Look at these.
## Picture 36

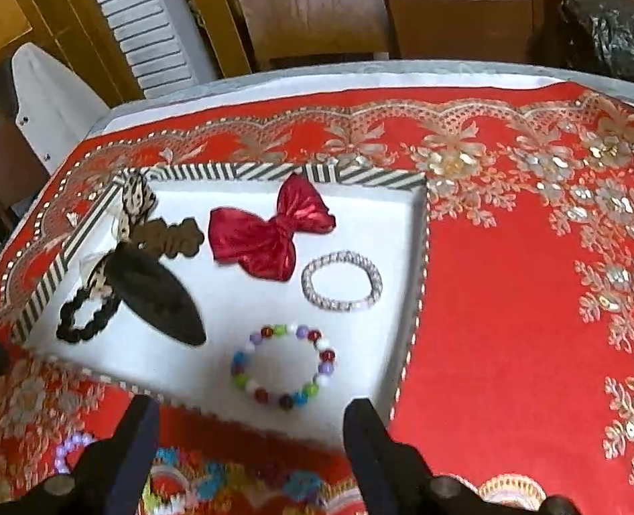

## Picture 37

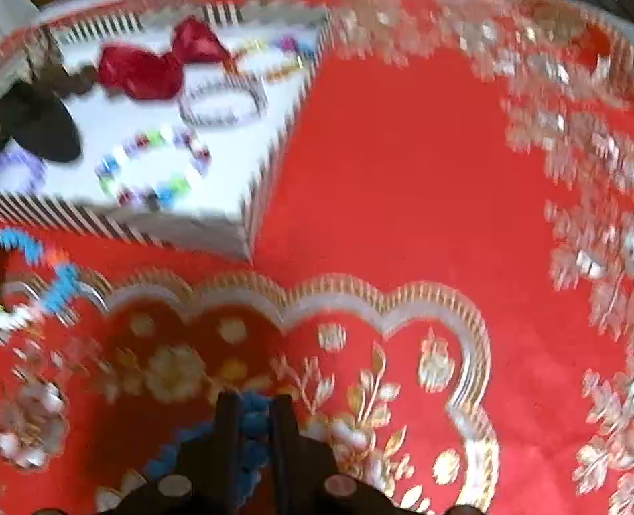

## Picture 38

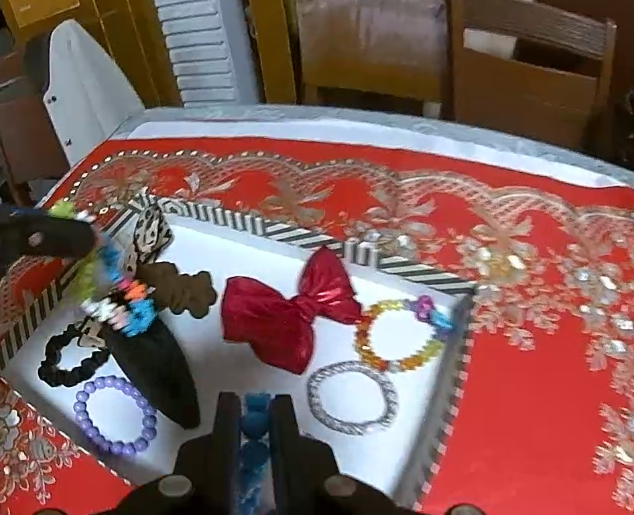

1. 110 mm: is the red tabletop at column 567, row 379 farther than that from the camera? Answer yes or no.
Yes
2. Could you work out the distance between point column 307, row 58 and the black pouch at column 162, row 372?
887 mm
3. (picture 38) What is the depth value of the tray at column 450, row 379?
257 mm
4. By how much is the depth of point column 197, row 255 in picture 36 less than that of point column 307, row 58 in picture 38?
563 mm
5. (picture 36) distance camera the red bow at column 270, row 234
334 mm
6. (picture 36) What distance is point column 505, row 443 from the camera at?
221 mm
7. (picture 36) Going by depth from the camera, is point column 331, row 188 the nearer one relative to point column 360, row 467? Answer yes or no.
No
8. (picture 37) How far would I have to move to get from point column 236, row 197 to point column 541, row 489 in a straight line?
211 mm
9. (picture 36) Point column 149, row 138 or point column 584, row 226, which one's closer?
Point column 584, row 226
